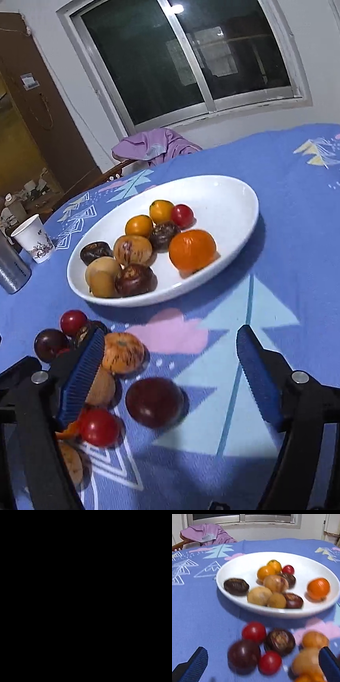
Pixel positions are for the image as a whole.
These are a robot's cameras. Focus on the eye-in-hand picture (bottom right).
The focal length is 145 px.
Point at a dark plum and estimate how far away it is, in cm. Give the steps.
Pixel: (244, 654)
Edges: (227, 654), (260, 654)
Apparent size = 260 - 227 = 33 px
Physical size ≈ 3.7 cm
Depth = focal length × physical size / apparent size = 145 × 3.7 / 33 = 16.3 cm
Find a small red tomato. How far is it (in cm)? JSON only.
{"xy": [270, 662], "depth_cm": 15.4}
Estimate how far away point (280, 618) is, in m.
0.24
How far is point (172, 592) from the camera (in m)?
0.29
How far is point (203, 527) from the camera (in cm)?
91.9
